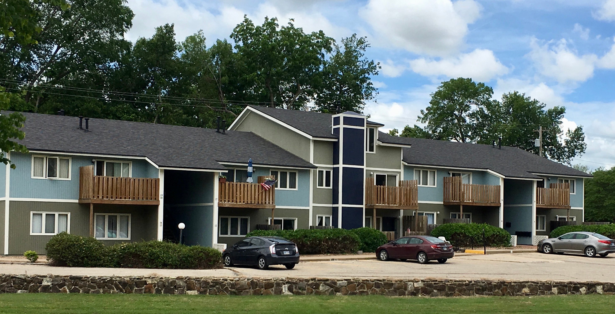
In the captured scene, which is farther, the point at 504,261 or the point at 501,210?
the point at 501,210

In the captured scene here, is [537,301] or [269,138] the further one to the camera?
[269,138]

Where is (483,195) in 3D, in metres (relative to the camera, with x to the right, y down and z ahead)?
(11.60, 2.54, 49.87)

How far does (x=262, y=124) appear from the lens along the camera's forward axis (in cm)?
4896

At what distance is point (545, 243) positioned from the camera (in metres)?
43.2

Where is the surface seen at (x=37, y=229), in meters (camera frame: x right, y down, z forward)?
(-12.66, 3.42, 35.20)

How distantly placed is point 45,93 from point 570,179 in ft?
134

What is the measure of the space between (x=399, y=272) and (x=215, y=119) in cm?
3829

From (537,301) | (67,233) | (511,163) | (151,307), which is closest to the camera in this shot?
(151,307)

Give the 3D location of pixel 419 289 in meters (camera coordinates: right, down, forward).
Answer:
(3.51, 4.14, 23.70)

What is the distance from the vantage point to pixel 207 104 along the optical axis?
67.6m

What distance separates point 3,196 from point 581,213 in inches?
1619

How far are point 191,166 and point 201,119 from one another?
27550mm

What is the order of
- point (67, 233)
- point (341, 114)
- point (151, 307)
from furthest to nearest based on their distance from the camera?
point (341, 114)
point (67, 233)
point (151, 307)

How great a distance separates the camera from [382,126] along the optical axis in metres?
46.9

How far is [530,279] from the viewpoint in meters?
25.7

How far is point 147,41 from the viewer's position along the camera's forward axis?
65.5 m

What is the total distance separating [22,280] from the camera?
71.1 ft

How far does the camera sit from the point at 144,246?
2825 centimetres

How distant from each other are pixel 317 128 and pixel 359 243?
9112mm

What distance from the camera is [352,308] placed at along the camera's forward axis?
2042 centimetres

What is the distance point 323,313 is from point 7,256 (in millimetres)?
19417

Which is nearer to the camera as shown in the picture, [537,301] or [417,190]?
[537,301]
